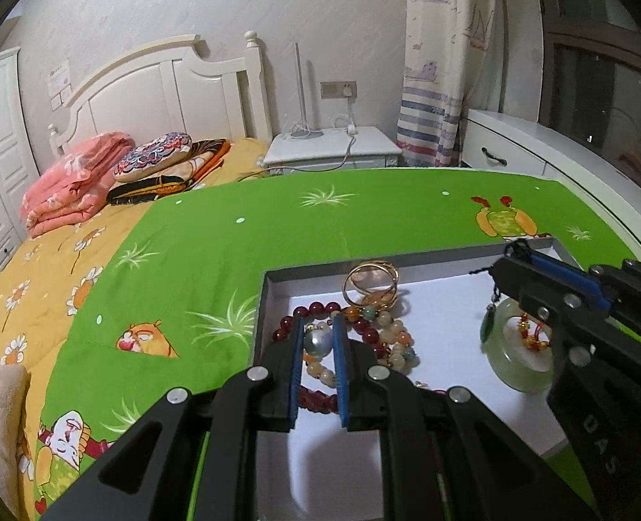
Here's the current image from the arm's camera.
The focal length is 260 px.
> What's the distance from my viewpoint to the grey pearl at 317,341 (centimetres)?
11.4 cm.
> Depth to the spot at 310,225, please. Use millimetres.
291 mm.
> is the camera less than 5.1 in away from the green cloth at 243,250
No.
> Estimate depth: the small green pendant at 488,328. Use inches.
6.0 in.
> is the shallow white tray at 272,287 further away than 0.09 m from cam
Yes.
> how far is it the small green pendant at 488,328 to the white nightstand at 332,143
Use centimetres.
100.7 cm.
